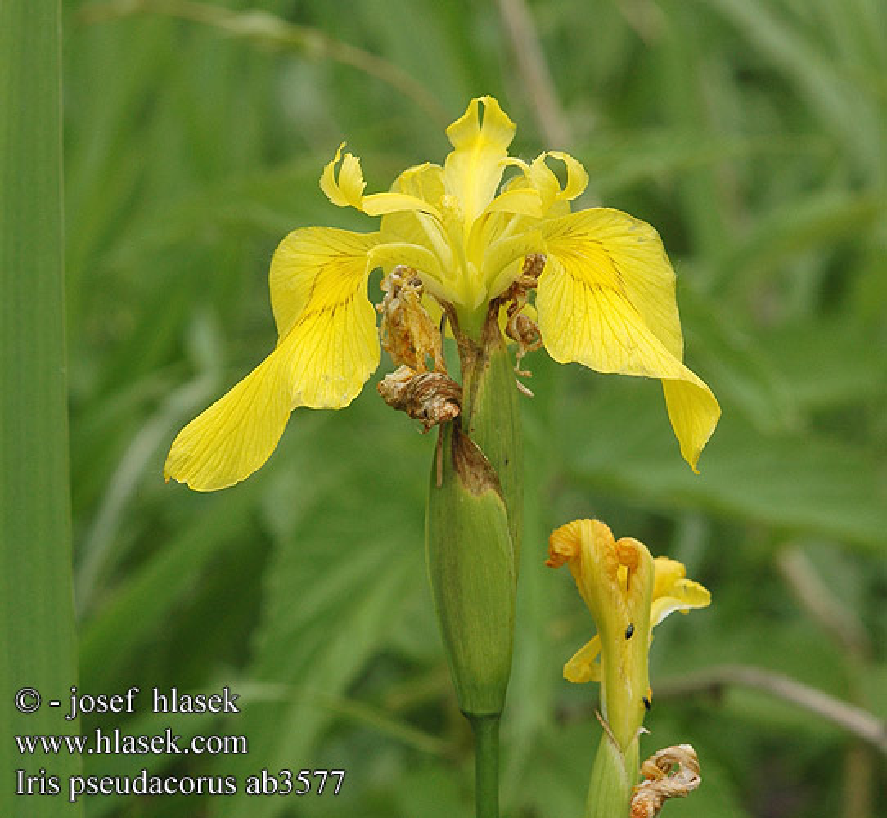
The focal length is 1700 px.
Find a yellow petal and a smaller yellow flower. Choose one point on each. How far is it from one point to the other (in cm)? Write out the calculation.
Yellow petal: pixel (622, 313), depth ~ 27.0 cm
Smaller yellow flower: pixel (621, 614), depth ~ 28.4 cm
Gap across the image ~ 5.0 cm
Depth gap = 28.4 - 27.0 = 1.4 cm
Distance = sqrt(gap across the image**2 + depth gap**2) = sqrt(5.0**2 + 1.4**2) = 5.2 cm
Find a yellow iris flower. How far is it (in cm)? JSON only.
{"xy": [459, 274], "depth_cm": 28.4}
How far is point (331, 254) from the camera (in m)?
0.288
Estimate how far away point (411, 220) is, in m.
0.293
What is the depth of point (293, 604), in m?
0.402
